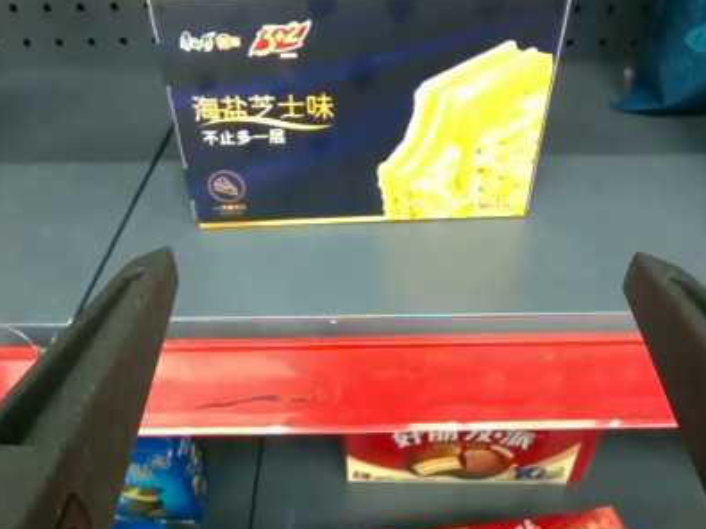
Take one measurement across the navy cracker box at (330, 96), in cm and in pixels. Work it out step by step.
Real size ≈ 18.6 cm
Opposite edges: (170, 102), (552, 89)
Size in the image = sqrt((552 - 170)^2 + (102 - 89)^2) = 382 px
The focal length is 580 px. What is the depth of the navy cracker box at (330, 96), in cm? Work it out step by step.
Distance from the camera = focal length * real size / size in the image = 580 * 18.6 / 382 = 28.2 cm
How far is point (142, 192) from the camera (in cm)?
33.8
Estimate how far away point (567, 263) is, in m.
0.28
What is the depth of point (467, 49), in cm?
27.2
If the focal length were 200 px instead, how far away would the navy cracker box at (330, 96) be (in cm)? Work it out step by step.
Distance from the camera = focal length * real size / size in the image = 200 * 18.6 / 382 = 9.7 cm
